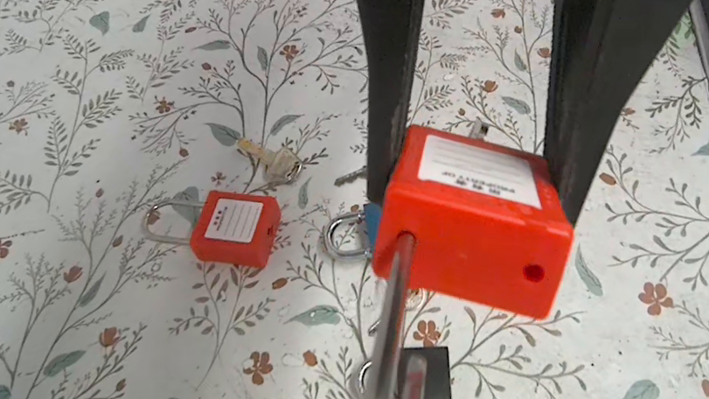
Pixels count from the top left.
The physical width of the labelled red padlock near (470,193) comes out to 3.8 centimeters.
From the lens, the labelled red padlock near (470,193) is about 12.1 centimeters away.
